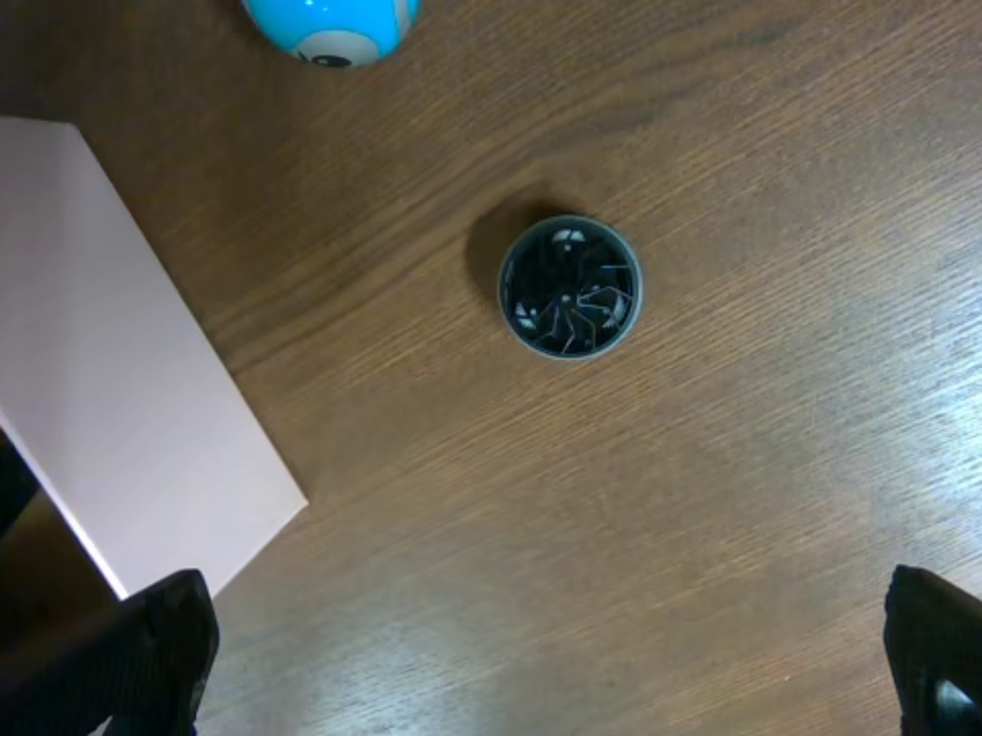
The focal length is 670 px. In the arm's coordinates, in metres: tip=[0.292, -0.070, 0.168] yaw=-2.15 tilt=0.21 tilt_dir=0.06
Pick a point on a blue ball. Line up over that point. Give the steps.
Blue ball: at (336, 31)
Going straight down, the gripper lands at: (589, 353)
Error right in the image: about -0.079 m
Error up in the image: about 0.106 m
Image right, in the arm's axes = (cos(yaw), sin(yaw)) = (cos(-2.15), sin(-2.15)) = (-0.547, -0.837)
Image up, in the arm's axes = (-sin(yaw), cos(yaw)) = (0.837, -0.547)
Move = error right * image right + error up * image up = -0.079 * (-0.547, -0.837) + 0.106 * (0.837, -0.547) = (0.132, 0.008) m
Goal = tip + move = (0.292, -0.070) + (0.132, 0.008) = (0.424, -0.062) m
Length of the move = sqrt(0.132^2 + 0.008^2) = 0.132 m
Lined up to begin with (within 0.02 m)? 0.132 >= 0.02, so no
